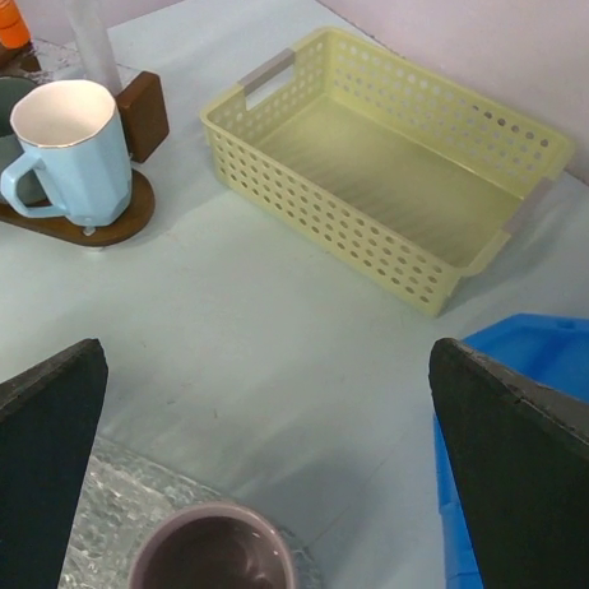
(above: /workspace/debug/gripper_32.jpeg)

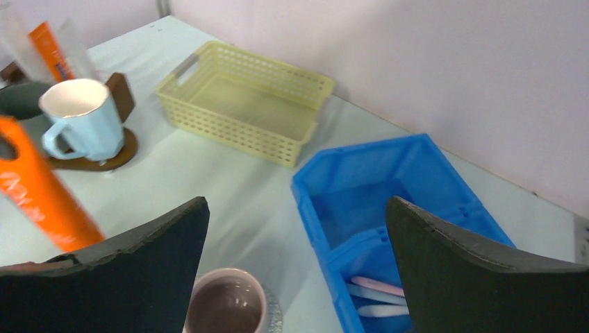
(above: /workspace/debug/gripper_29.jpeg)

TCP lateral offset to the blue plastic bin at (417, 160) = Right: 211mm.
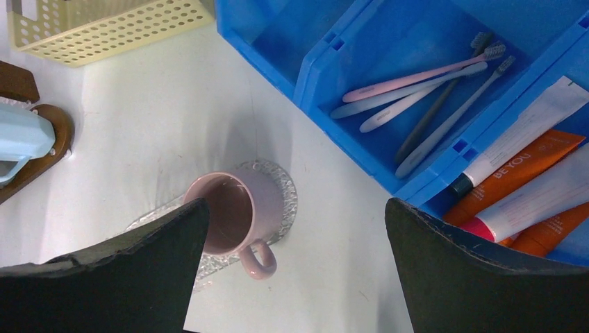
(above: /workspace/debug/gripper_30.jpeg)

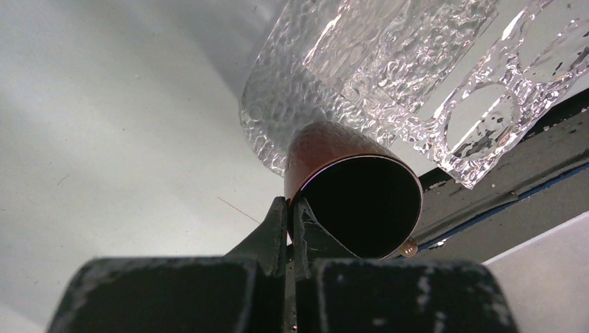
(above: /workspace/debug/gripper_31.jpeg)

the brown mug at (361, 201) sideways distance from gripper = Right: 40mm.
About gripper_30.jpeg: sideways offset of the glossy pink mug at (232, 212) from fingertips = Left: 86mm.
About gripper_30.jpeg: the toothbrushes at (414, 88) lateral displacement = Right: 139mm.
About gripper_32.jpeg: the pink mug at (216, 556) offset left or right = Left: 33mm.
